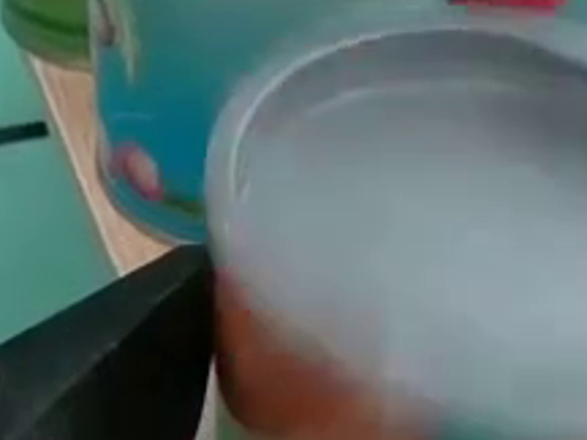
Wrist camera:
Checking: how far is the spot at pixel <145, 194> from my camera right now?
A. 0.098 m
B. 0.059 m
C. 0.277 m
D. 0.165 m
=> D
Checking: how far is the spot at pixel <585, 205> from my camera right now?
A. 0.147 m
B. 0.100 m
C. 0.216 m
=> B
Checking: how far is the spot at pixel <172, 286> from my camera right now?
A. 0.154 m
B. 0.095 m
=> B
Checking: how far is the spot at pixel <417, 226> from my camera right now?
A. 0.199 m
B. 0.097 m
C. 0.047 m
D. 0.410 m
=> B
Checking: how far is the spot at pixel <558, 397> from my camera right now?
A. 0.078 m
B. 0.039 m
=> A
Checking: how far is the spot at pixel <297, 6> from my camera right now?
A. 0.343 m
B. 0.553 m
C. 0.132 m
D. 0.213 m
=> C
